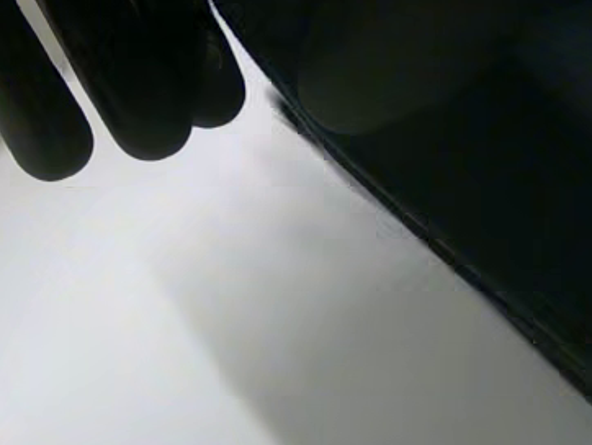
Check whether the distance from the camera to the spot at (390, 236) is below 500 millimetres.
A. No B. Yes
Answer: B
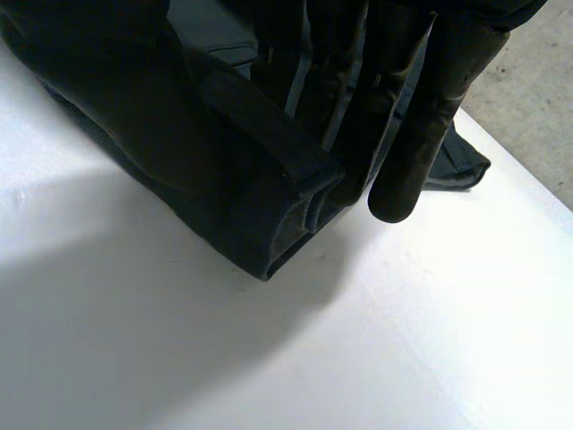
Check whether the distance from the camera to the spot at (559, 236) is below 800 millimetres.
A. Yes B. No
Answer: A
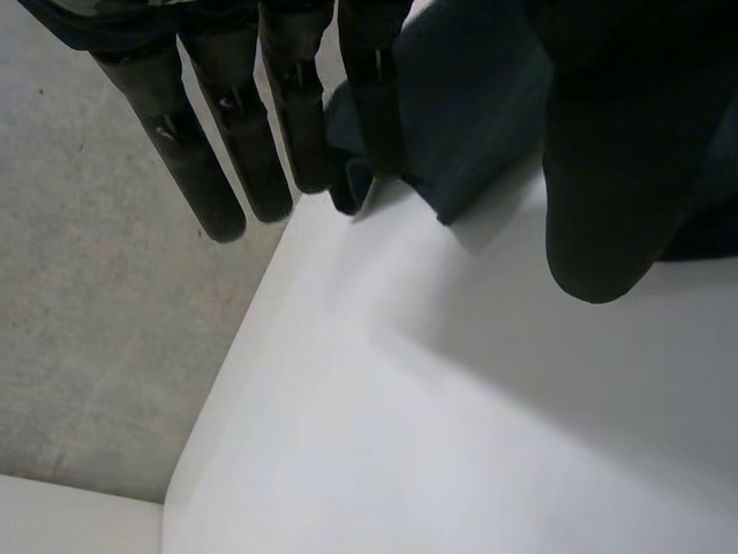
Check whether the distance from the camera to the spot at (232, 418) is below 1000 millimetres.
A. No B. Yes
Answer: B
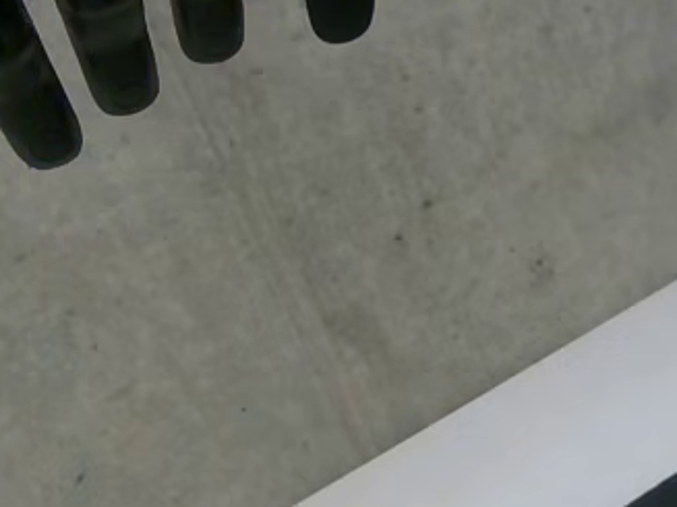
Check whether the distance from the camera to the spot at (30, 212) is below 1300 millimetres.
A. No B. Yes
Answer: B
